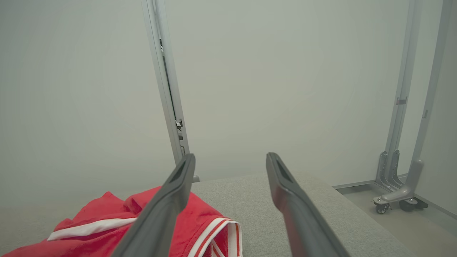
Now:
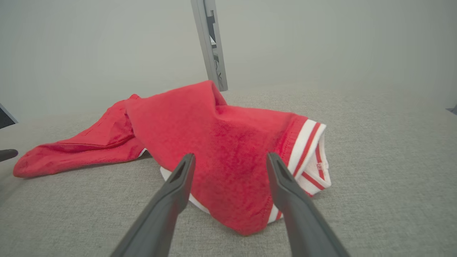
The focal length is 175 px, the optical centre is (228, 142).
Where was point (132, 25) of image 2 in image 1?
[113, 125]
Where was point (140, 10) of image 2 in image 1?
[121, 115]
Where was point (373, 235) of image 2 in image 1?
out of view
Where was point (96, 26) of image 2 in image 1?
[79, 125]
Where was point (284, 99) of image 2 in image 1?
[230, 194]
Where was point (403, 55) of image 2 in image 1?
[324, 146]
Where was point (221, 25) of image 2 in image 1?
[187, 128]
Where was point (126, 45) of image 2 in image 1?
[104, 140]
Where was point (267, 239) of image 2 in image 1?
out of view
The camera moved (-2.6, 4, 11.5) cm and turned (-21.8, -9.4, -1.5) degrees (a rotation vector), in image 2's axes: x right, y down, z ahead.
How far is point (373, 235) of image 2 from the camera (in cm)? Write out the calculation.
Same point in image 1: out of view, so can't triangulate
Depth ≈ 11.8 cm
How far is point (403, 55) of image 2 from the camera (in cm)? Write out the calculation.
Same point in image 1: (324, 146)
Lens distortion: too large to triangulate
Depth ≈ 57.5 cm
